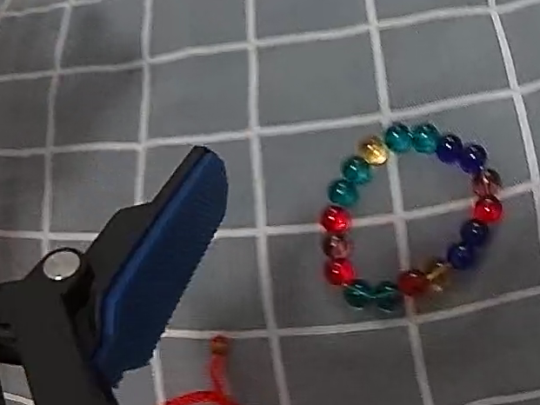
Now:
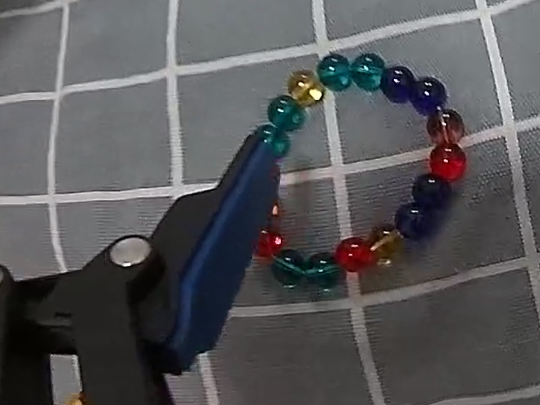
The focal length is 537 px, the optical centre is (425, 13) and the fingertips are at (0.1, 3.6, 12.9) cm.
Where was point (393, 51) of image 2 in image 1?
[444, 122]
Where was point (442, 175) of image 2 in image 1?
[483, 220]
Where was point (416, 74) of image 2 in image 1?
[463, 140]
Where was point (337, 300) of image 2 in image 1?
[397, 319]
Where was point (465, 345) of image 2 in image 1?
[498, 355]
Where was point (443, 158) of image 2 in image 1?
[484, 207]
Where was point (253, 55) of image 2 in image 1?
[327, 121]
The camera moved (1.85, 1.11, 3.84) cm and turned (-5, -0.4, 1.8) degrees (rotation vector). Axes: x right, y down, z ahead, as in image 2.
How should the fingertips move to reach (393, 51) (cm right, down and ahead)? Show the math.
Match in image 1: (444, 122)
Lens distortion: small
With the camera's turn undone = (444, 122) rotated by (5, 0.4, -1.8) degrees = (450, 73)
Parallax in x = 450 - 393 = 57 px
Pixels from centre = 450 - 425 = 25 px
Depth = (focal length · move right - pixels from centre · move ahead) / parallax = (537 · 1.85 - 25 · 3.84) / 57 = (993.45 - 96) / 57 = 897.45 / 57 = 15.7 cm
Right of the camera = (x - centre x) · depth / focal length = (393 - 425) · 15.7 / 537 = -0.9 cm
Down from the camera = (y - centre y) · depth / focal length = (51 - 13) · 15.7 / 537 = 1.1 cm
From the fingertips = (right, down, depth) - fingertips = (-0.9, 1.1, 15.7) - (0.1, 3.6, 12.9) = (-1.0, -2.5, 2.8) cm
Would closing now pinch that exact spot? no
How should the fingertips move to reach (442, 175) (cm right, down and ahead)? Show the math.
Match in image 1: (483, 220)
Lens distortion: too large to triangulate
Depth ≈ 14.0 cm
Right of the camera ≈ 0.4 cm
Down from the camera ≈ 4.4 cm
From the fingertips = (right, down, depth) - fingertips = (0.4, 4.4, 14.0) - (0.1, 3.6, 12.9) = (0.3, 0.8, 1.1) cm
Would closing now pinch that exact spot? maybe
